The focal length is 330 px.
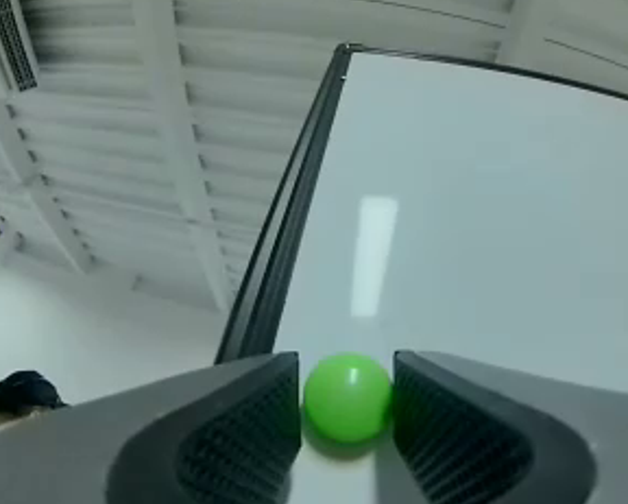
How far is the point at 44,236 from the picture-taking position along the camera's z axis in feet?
9.866

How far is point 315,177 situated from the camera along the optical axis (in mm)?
181

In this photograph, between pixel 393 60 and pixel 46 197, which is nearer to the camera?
pixel 393 60

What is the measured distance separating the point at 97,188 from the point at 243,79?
68.50 inches

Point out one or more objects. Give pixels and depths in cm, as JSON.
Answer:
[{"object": "magnet", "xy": [347, 400], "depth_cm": 10.7}]

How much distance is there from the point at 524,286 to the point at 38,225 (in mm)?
3992

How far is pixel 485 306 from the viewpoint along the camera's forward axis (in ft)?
0.438

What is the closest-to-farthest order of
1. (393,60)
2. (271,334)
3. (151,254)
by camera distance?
(271,334), (393,60), (151,254)

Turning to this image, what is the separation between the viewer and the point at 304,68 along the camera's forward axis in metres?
1.460

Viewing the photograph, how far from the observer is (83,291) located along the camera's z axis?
3.286 meters

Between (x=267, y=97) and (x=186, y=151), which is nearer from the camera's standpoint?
(x=267, y=97)

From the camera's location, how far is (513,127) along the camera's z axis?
22.7cm

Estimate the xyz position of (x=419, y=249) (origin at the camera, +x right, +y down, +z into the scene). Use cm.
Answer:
(5.0, 0.0, 15.1)

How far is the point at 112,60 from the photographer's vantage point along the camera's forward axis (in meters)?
1.569

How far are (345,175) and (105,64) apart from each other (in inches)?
84.85

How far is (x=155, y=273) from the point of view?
336.3 centimetres

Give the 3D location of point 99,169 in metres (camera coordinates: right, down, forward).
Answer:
(-1.666, -0.580, 2.284)

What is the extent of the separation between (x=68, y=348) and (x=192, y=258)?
158.3cm
